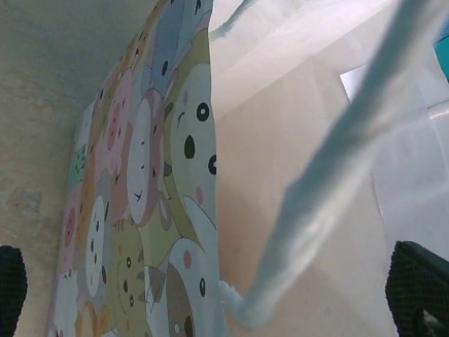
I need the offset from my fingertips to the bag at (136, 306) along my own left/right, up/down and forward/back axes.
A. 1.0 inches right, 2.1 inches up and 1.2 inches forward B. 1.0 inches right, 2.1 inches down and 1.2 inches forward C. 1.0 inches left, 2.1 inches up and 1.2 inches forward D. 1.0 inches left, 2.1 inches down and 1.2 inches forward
D
